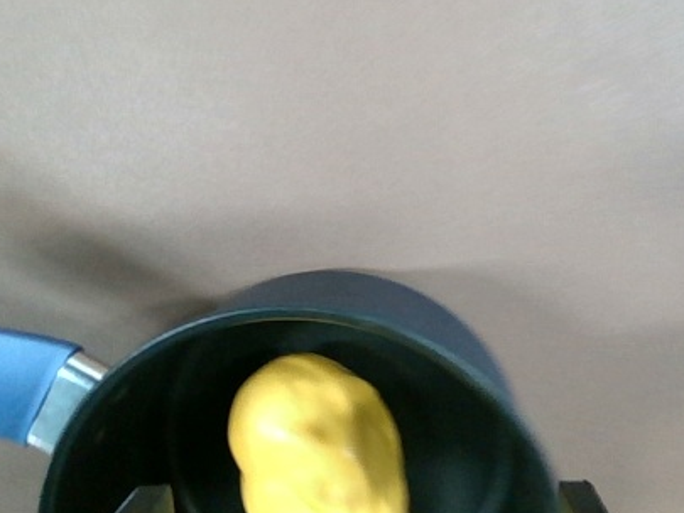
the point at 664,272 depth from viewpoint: 25.5 cm.
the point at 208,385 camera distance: 27.5 cm.
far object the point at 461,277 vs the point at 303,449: The point at 461,277.
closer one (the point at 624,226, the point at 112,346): The point at 624,226.
